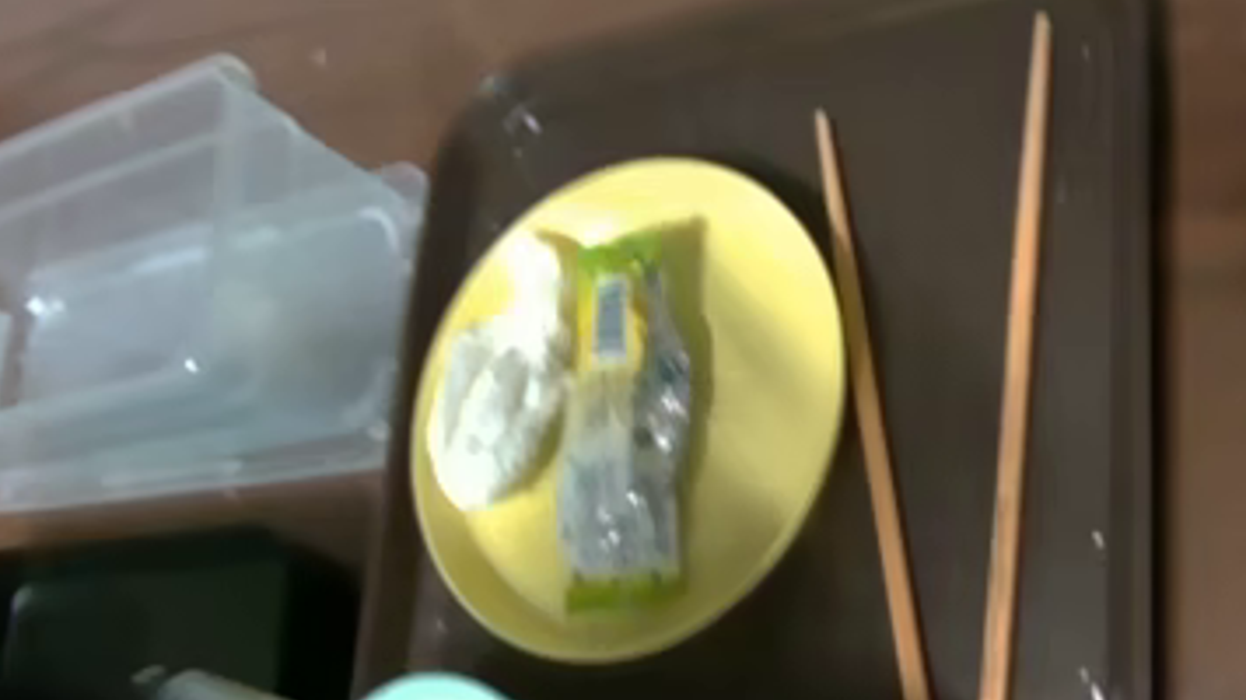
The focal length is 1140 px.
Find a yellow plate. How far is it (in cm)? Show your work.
Position in the image: (754, 302)
Endpoints: (512, 643), (745, 177)
Size in pixels = sqrt((745 - 512)^2 + (643 - 177)^2) = 521 px
Physical size ≈ 18.6 cm
Distance from the camera = focal length * physical size / size in pixels = 1140 * 18.6 / 521 = 40.7 cm
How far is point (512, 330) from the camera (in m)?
0.43
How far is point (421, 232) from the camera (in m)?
0.49
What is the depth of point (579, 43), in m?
0.46
